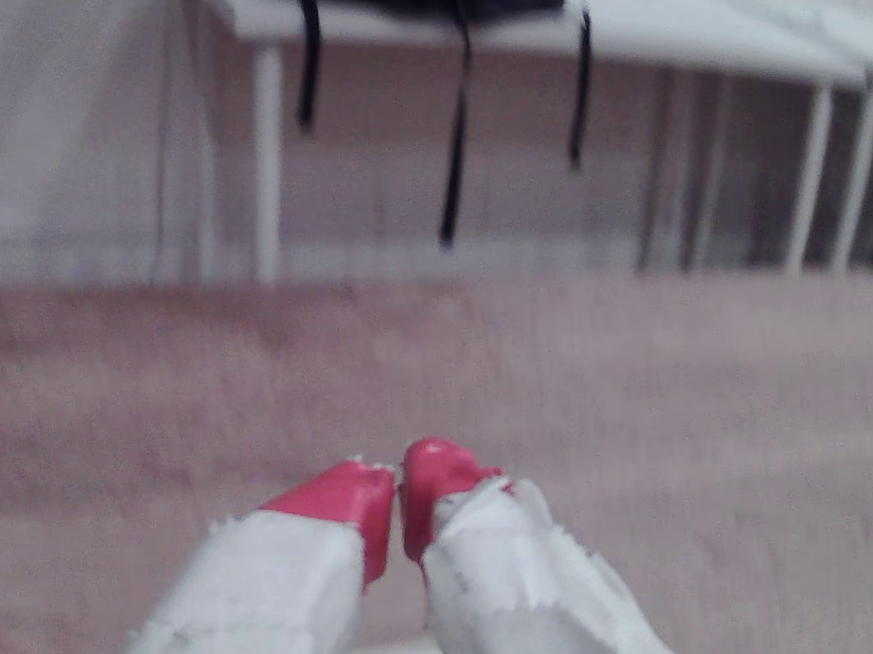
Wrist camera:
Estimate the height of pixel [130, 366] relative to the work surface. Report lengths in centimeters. Relative to the work surface, the height of pixel [130, 366] is 0.0 centimetres.
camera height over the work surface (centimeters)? The lens's height over the work surface is 25.5 centimetres.
